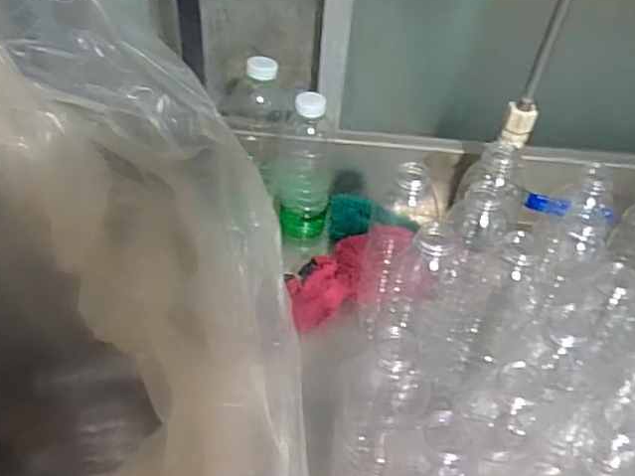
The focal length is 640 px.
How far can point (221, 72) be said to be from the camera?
830 millimetres

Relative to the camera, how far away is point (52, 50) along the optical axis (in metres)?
0.423

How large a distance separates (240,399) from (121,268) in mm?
141

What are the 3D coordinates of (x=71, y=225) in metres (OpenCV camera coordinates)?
(-0.177, -0.009, 0.459)

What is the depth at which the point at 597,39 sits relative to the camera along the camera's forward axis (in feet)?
3.017

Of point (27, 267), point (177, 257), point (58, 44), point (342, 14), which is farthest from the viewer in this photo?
point (342, 14)

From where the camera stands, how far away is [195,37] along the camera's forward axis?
0.564 meters

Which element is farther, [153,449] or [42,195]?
[153,449]

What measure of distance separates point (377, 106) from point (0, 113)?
0.507 metres

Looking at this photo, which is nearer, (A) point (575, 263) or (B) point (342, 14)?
(A) point (575, 263)

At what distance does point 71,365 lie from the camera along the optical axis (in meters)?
0.742

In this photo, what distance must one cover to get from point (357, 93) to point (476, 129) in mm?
167

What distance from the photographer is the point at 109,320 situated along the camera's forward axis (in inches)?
19.89

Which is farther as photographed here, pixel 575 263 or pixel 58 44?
pixel 575 263

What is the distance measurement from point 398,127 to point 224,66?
0.242 meters

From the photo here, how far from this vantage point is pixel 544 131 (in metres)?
0.977

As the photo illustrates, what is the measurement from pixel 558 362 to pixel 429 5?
445 millimetres

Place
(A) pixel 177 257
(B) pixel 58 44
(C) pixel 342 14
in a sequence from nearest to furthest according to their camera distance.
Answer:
(B) pixel 58 44, (A) pixel 177 257, (C) pixel 342 14

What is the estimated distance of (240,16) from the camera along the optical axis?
0.776 metres

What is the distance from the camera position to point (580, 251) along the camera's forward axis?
518mm

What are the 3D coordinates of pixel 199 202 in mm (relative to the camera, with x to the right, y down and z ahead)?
(-94, -29, 507)

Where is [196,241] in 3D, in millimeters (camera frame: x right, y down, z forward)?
(-97, 3, 511)

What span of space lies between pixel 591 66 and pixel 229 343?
717 mm
